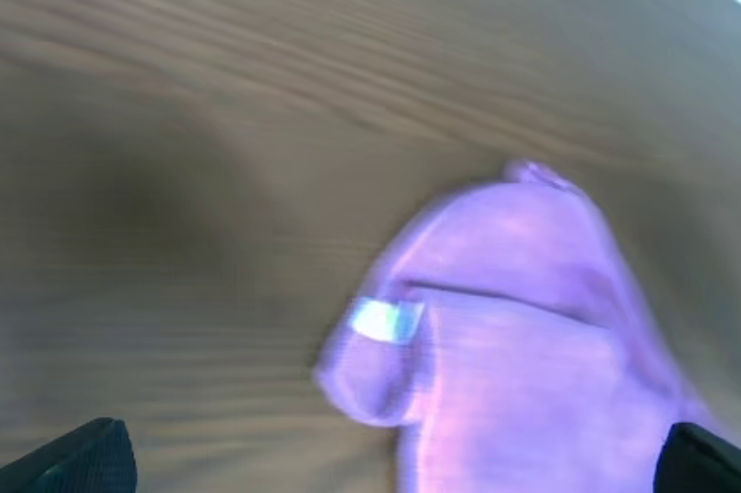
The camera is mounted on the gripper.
**Question:** Relative to my fingertips, how far to the side is the purple top cloth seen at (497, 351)?
A. left 6.5 centimeters
B. right 6.5 centimeters
**Answer:** B

**Question:** What's the approach-axis offset to the purple top cloth from the fingertips?
A. 15.2 centimeters
B. 21.4 centimeters
**Answer:** B

